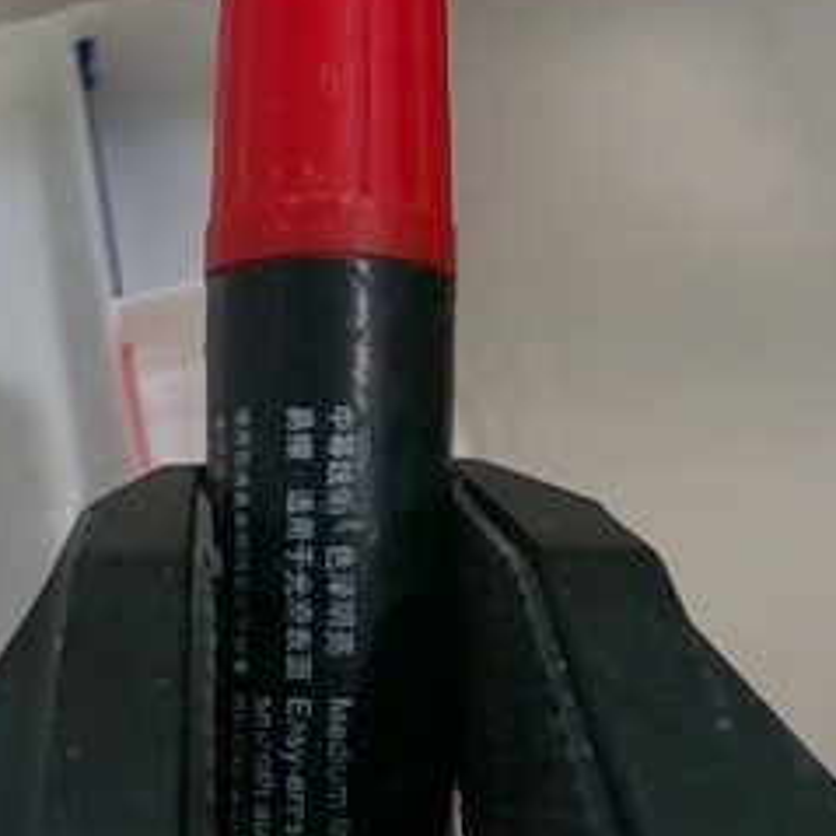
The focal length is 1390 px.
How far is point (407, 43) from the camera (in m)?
0.099
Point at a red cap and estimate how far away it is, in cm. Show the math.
Position in the image: (330, 50)
Edges: (220, 52), (450, 59)
Apparent span = √((450 - 220)² + (59 - 52)²) = 230 px
Physical span ≈ 1.7 cm
Distance from the camera = focal length × physical span / apparent span = 1390 × 1.7 / 230 = 10.3 cm
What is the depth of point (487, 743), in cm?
8.0
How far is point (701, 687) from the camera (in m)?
0.069
